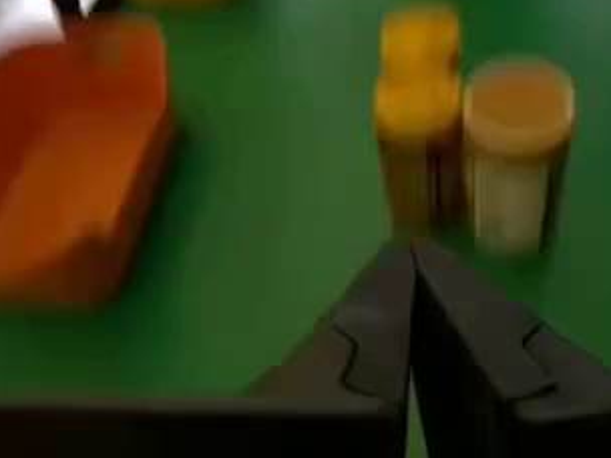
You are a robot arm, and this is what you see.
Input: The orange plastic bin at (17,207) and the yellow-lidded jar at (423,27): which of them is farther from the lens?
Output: Of the orange plastic bin at (17,207) and the yellow-lidded jar at (423,27), the one with the larger depth is the orange plastic bin.
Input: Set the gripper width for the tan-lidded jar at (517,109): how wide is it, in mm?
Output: Measured across, the tan-lidded jar at (517,109) comes to 50 mm.
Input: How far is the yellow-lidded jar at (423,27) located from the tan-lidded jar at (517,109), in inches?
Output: A string stretched from the yellow-lidded jar at (423,27) to the tan-lidded jar at (517,109) would measure 3.3 in.
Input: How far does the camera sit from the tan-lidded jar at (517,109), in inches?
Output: From the viewpoint of this photo, the tan-lidded jar at (517,109) is 13.7 in away.
